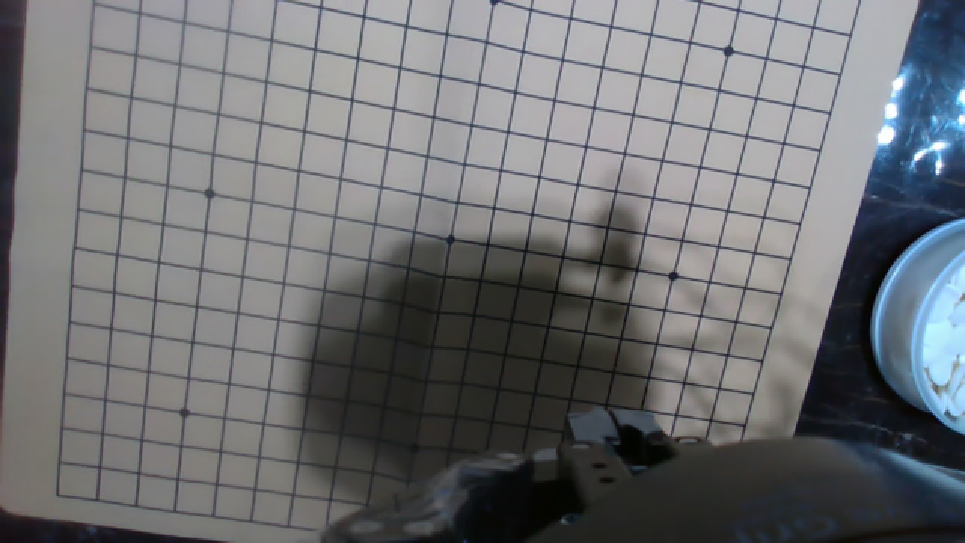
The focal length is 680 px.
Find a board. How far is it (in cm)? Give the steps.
Position in the image: (377, 180)
Opposite edges: (11, 271), (837, 271)
Apparent size = 837 - 11 = 826 px
Actual size ≈ 49.5 cm
Distance from the camera = focal length * actual size / apparent size = 680 * 49.5 / 826 = 40.8 cm
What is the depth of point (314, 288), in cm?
41.0
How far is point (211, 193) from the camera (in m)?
0.394
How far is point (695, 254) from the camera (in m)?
0.422
